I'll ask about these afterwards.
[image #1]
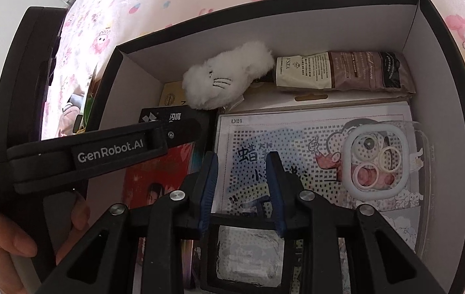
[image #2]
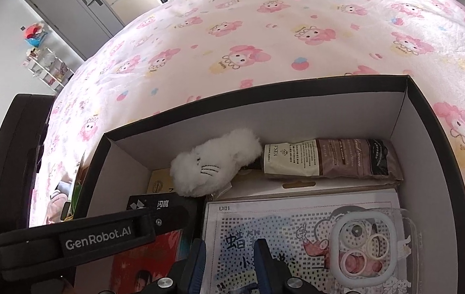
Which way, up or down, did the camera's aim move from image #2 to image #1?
down
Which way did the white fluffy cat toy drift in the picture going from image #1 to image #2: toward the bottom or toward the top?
toward the bottom
